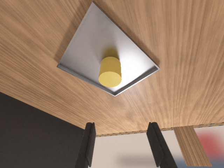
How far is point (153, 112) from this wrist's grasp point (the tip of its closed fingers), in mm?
405

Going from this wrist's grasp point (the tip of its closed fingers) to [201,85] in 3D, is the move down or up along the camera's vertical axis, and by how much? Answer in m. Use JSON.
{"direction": "up", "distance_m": 0.050}

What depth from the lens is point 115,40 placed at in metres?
0.208

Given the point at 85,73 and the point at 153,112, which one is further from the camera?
the point at 153,112

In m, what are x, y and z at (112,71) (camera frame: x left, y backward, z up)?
(0.000, -0.204, 0.026)

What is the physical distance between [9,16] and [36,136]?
55.0cm

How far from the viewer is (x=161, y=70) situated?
27.3 centimetres

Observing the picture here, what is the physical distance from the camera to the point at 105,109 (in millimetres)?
464

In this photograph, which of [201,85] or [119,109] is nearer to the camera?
[201,85]

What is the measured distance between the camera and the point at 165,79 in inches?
11.77

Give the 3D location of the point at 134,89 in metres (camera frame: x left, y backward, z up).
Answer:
(-0.078, -0.340, -0.019)

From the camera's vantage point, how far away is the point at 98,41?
0.210 metres

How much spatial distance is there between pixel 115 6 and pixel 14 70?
0.325m

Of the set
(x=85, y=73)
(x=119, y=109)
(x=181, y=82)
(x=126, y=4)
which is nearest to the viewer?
(x=126, y=4)

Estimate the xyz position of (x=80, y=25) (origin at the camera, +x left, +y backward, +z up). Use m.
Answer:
(0.057, -0.178, 0.105)

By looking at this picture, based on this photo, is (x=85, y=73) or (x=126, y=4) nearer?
(x=126, y=4)

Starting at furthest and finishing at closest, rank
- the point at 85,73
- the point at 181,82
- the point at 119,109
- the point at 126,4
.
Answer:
1. the point at 119,109
2. the point at 181,82
3. the point at 85,73
4. the point at 126,4

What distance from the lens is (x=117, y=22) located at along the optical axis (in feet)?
0.605

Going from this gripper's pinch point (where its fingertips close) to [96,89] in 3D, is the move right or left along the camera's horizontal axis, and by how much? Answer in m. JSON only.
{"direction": "left", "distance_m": 0.066}

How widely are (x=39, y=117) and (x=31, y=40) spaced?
0.487 metres

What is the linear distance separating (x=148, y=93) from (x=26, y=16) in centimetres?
37.4

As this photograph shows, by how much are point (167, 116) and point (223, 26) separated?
0.434 metres

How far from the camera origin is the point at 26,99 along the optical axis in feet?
1.339

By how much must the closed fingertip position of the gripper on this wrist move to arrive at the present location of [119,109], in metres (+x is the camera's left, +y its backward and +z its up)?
(-0.025, -0.337, -0.065)

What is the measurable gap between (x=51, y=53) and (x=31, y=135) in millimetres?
484

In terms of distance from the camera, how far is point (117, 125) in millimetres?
627

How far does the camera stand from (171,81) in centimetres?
30.6
